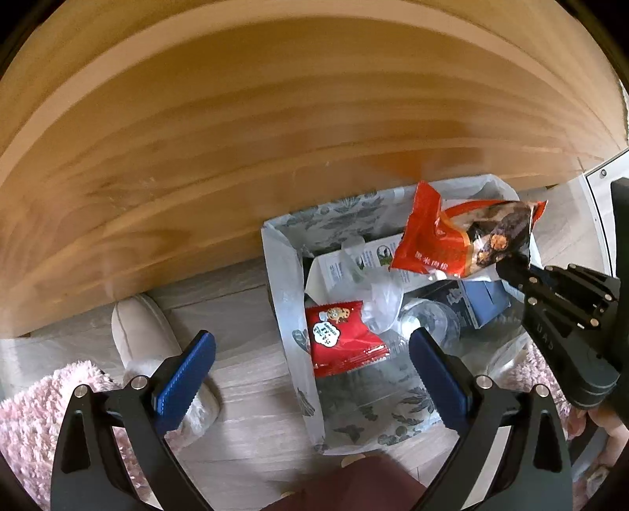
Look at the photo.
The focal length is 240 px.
Measured from the camera, the slipper @ (157, 338) is 11 in away.
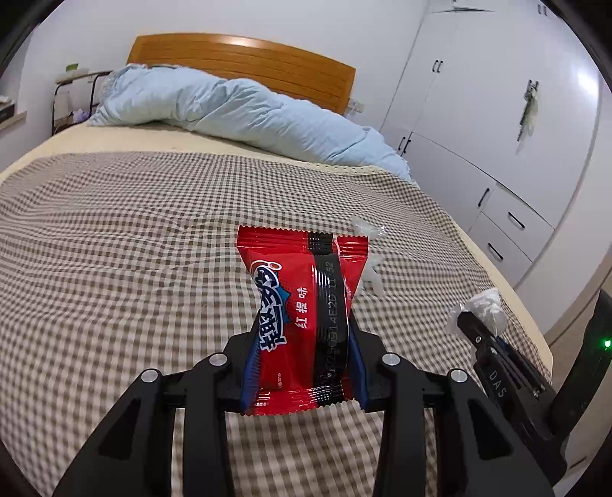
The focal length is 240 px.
Measured from the camera, the wooden headboard @ (245, 61) is 48 in away.
